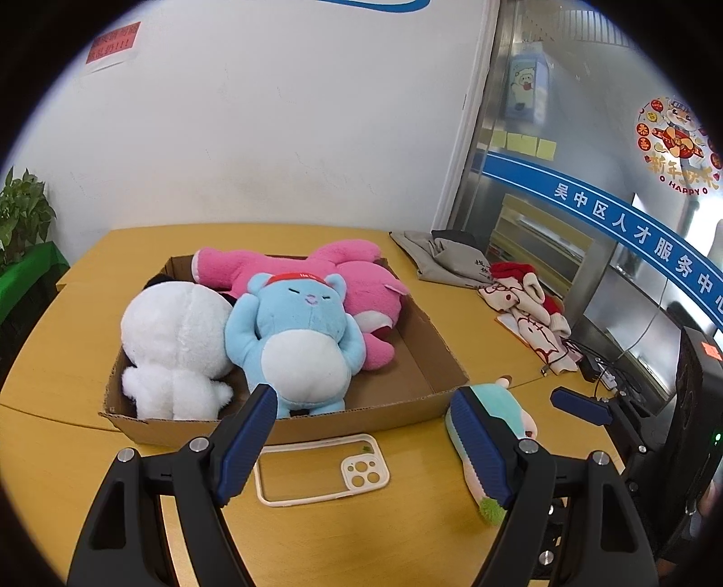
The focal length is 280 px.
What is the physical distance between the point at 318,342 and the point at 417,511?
0.747 feet

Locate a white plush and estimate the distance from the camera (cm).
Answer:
(176, 343), 24.0 cm

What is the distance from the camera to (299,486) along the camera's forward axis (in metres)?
0.255

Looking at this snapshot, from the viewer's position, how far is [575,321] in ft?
2.164

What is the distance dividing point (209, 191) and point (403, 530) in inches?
39.29

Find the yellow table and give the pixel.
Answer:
(82, 452)

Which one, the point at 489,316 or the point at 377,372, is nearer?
the point at 377,372

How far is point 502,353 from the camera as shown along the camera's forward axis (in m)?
0.540

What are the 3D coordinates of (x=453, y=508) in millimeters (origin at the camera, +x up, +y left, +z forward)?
(-234, -107, 259)

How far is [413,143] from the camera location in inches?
34.41

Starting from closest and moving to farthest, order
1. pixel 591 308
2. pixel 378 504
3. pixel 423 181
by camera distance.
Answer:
pixel 378 504 < pixel 591 308 < pixel 423 181

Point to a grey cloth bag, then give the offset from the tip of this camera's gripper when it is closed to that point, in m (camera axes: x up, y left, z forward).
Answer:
[438,256], offset (0.197, -0.220, 0.642)

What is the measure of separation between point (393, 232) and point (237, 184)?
0.587 m

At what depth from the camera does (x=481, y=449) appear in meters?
0.089

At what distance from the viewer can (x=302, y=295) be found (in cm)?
30.9

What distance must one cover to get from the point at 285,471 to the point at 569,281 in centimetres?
87.3

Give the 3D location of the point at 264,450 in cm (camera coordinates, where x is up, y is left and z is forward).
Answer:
(-16.0, 11.4, 27.9)

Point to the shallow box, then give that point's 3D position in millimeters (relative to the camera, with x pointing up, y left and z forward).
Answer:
[434,375], at (-96, -109, 407)

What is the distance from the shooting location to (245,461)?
7.7 cm

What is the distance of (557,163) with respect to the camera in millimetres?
637

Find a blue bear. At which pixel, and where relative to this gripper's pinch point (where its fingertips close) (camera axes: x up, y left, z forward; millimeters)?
[298,339], offset (6, 67, 157)

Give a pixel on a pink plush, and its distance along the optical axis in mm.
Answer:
(362, 289), 421 mm

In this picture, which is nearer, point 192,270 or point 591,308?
point 192,270
